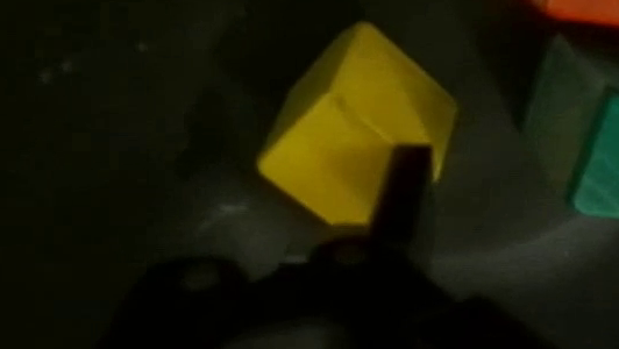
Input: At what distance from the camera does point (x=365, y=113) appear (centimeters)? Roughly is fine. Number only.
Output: 15
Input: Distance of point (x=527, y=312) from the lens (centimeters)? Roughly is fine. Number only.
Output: 19
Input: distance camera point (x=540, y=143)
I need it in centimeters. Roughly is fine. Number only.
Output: 16
